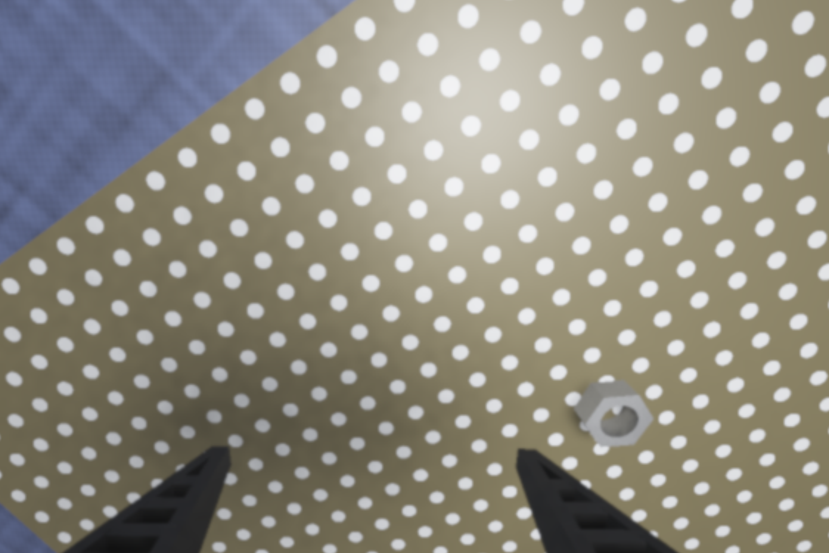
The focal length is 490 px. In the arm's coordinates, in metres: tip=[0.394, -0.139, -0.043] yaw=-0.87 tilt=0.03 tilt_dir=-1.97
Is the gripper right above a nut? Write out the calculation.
Nut: pixel (618, 423)
Spot straight below the gripper: (370, 347)
Error right in the picture ≈ 0.085 m
Error up in the picture ≈ -0.028 m
Picture right, in the arm's axes = (cos(yaw), sin(yaw)) = (cos(-0.87), sin(-0.87)) = (0.645, -0.764)
Picture up, in the arm's axes = (-sin(yaw), cos(yaw)) = (0.764, 0.645)
Move = error right * picture right + error up * picture up = 0.085 * (0.645, -0.764) + (-0.028) * (0.764, 0.645) = (0.033, -0.083) m
New position = tip + move = (0.394, -0.139) + (0.033, -0.083) = (0.427, -0.222) m
Distance to move = sqrt(0.033^2 + (-0.083)^2) = 0.089 m
Lined up (within 0.02 m)? 0.089 >= 0.02, so no
